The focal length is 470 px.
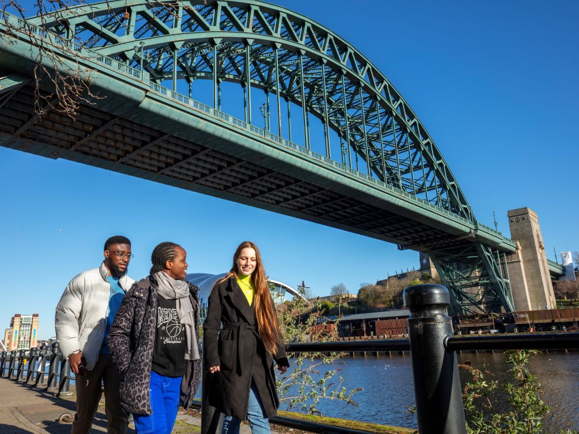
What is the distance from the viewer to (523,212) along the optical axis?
51.3 metres

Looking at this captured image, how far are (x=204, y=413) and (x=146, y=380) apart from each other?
0.58 meters

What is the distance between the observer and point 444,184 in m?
48.8

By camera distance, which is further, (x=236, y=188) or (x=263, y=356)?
(x=236, y=188)

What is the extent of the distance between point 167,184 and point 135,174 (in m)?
2.70

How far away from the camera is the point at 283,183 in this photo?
30.7m

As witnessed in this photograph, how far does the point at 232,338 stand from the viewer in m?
2.76

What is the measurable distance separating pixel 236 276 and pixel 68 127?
20.8m

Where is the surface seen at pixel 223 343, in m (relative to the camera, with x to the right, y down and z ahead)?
(-0.39, 0.74, 2.73)

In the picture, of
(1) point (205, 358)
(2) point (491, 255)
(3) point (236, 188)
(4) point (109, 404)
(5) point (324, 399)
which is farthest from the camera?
(2) point (491, 255)

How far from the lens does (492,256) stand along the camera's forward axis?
1882 inches

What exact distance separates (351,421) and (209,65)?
28.6 meters

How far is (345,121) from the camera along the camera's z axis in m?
35.1

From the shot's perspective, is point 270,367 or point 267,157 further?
point 267,157

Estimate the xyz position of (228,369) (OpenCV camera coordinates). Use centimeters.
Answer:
(-35, 88, 269)

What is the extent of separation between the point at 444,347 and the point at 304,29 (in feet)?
111

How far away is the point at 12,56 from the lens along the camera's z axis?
1483 centimetres

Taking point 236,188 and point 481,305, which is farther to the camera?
point 481,305

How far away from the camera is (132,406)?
8.77 feet

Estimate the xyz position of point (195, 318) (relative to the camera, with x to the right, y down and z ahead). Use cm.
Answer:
(-65, 70, 323)

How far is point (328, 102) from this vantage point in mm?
43333

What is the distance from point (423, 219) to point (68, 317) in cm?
3656

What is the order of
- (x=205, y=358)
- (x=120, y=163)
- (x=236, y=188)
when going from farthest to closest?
(x=236, y=188) → (x=120, y=163) → (x=205, y=358)
